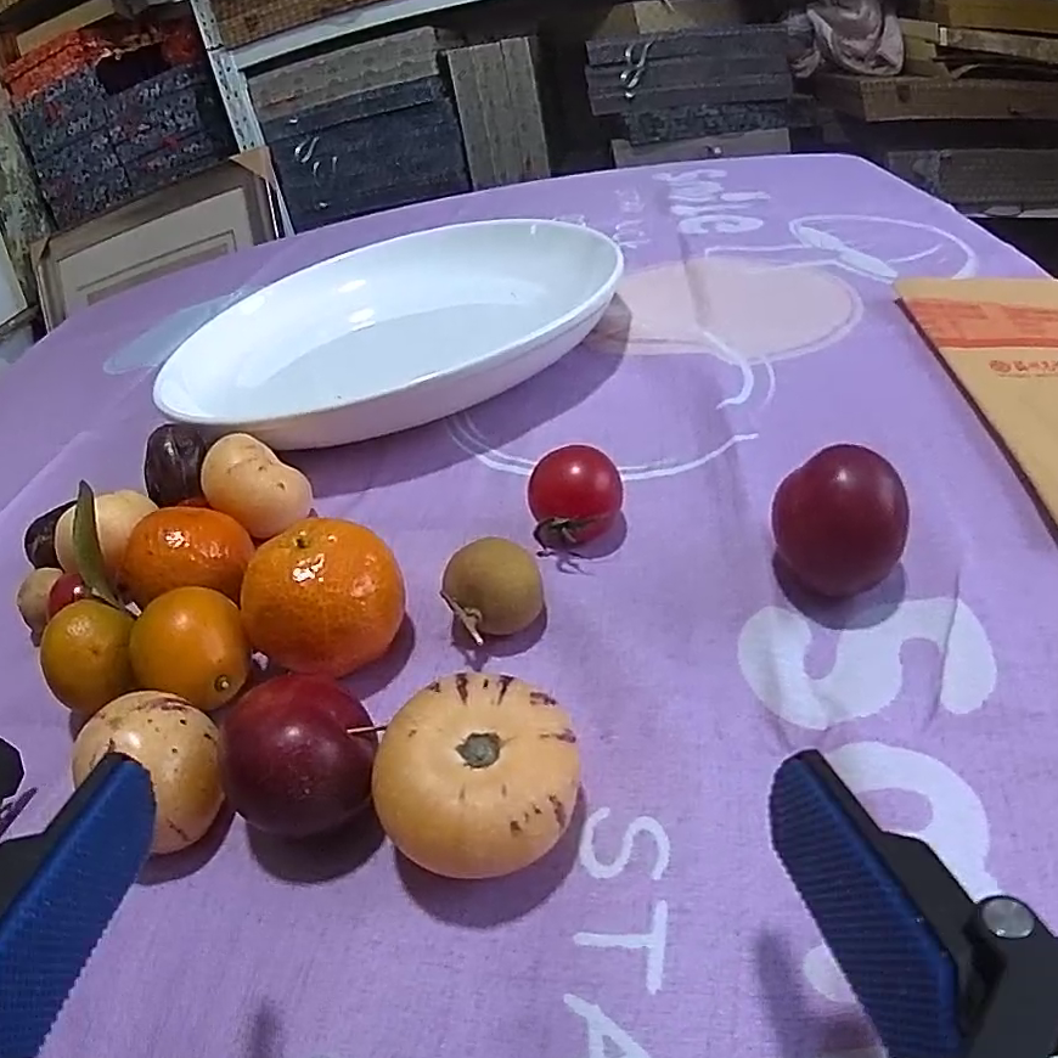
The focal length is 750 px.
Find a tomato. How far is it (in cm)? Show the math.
Pixel: (577, 483)
Opposite edges: (565, 446), (585, 541)
Size in pixels = √((585 - 565)² + (541 - 446)²) = 97 px
True size ≈ 3.1 cm
Distance from the camera = focal length · true size / size in pixels = 750 · 3.1 / 97 = 24.0 cm
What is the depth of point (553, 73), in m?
1.291
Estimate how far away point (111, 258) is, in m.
1.437
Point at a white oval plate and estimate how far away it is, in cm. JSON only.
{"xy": [394, 335], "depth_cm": 41.7}
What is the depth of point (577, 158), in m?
1.382
